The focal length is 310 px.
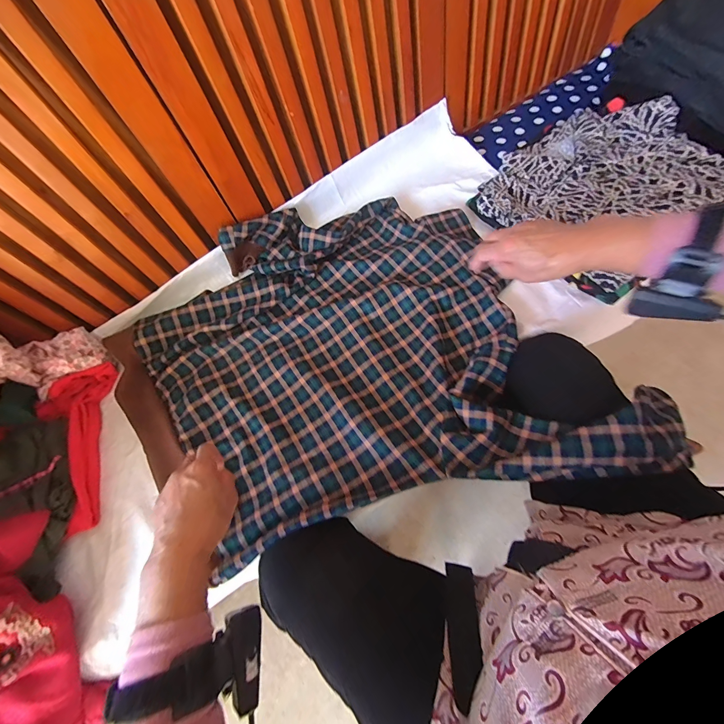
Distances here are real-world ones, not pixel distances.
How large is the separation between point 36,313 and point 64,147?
10.53 inches

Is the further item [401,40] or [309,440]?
[401,40]

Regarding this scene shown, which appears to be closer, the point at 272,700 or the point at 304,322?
the point at 304,322

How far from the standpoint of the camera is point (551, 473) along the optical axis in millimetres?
358

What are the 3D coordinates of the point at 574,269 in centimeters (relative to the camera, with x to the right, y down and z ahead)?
(23.1, -10.0, 34.0)

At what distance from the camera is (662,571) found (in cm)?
20.7

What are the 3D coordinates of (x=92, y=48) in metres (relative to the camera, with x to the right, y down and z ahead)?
(-0.316, -0.367, 0.368)

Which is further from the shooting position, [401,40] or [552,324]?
[401,40]

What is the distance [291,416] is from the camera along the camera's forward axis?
0.490 meters

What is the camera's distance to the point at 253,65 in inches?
17.80

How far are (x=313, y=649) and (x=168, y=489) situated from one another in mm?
234

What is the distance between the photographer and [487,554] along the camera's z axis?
0.719m

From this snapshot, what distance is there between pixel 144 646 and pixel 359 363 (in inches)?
14.77

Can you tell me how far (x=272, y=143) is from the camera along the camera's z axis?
20.96 inches

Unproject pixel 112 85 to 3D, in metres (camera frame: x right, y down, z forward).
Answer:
(-0.314, -0.348, 0.395)

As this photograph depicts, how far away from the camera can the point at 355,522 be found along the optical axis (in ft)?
2.469

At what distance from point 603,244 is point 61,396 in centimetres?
77.9

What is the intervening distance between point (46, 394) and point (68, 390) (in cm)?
2.6

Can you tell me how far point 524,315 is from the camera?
488 millimetres

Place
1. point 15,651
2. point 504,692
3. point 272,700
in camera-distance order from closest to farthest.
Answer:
point 504,692 < point 15,651 < point 272,700

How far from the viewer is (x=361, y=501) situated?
391 mm

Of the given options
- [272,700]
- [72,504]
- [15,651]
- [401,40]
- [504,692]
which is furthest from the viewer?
[272,700]

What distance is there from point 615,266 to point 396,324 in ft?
0.957
